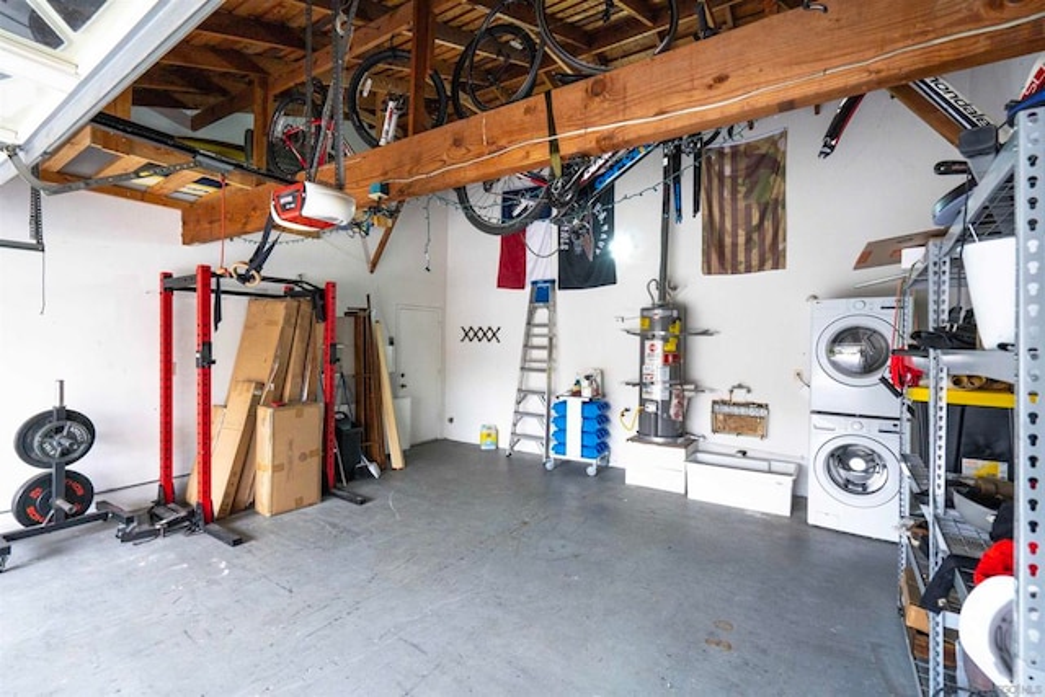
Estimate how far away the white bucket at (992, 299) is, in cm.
96.5
